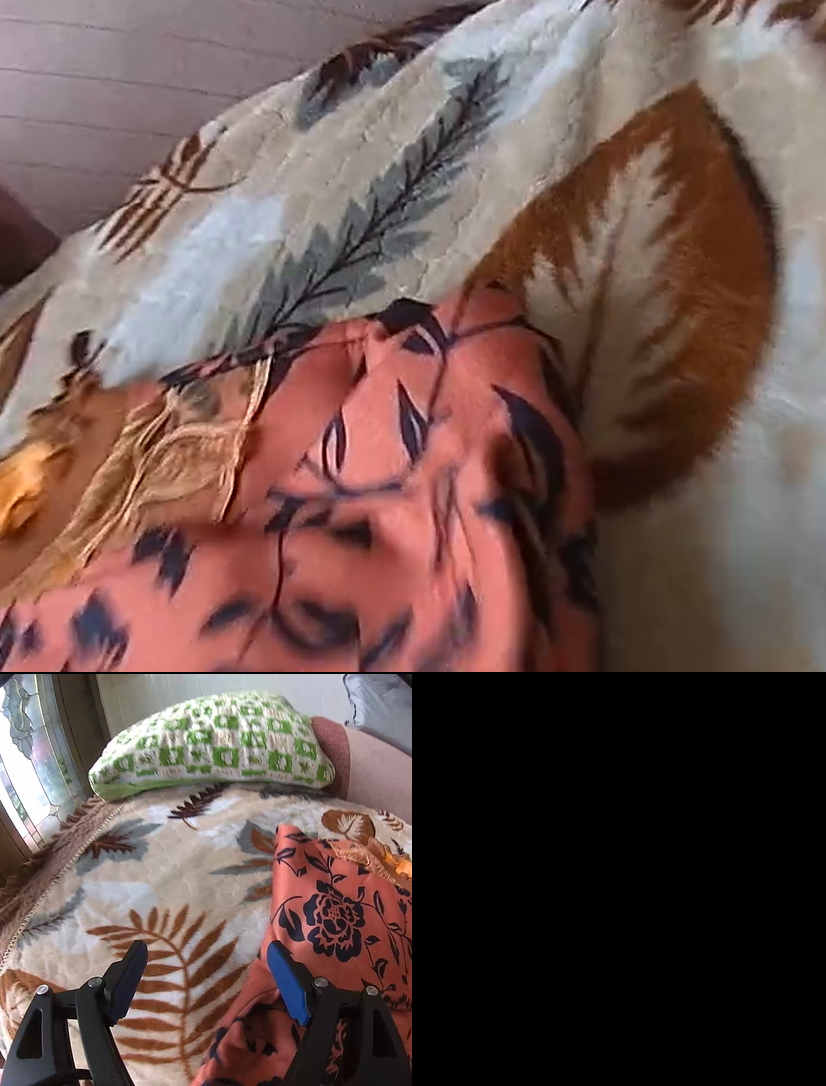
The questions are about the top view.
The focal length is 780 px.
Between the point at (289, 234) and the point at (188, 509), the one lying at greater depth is the point at (289, 234).
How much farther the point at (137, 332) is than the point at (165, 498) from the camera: 108 millimeters.
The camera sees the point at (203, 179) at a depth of 426 millimeters.
